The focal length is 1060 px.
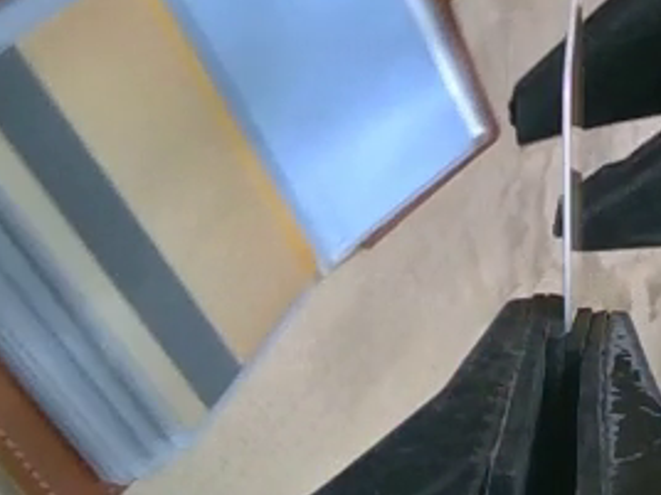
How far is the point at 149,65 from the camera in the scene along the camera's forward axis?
24.0cm

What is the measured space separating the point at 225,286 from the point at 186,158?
0.029m

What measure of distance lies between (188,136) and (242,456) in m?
0.084

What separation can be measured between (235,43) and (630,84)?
9.2 centimetres

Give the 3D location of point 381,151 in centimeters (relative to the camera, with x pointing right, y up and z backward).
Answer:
(1.4, 2.6, -29.4)

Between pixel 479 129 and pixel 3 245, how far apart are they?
0.503 feet

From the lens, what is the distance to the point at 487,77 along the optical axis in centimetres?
34.1

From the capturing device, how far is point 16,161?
0.216 metres

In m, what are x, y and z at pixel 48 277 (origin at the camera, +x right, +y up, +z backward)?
(-0.050, -0.005, -0.220)

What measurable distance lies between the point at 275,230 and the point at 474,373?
152 millimetres

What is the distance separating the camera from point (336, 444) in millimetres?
302

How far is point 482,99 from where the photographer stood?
324 mm

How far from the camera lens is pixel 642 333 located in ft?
1.350

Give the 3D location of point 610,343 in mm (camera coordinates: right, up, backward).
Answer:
(33, -12, -123)

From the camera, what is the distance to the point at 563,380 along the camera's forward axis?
0.124 metres

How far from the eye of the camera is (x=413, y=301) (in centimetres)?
32.1

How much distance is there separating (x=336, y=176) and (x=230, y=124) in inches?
1.48

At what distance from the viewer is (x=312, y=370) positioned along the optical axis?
0.296m
